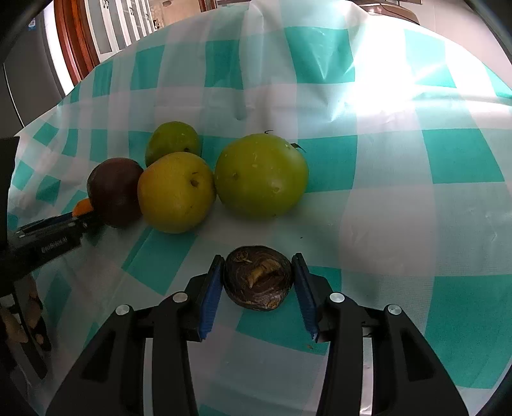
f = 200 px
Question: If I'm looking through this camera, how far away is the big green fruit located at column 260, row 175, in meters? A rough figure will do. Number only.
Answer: 0.12

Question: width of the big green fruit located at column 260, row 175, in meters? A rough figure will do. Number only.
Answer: 0.06

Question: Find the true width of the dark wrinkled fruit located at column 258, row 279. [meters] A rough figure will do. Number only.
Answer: 0.04

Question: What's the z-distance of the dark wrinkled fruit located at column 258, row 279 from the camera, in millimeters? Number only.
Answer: 99

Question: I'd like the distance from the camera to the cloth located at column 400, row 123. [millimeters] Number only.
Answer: 109

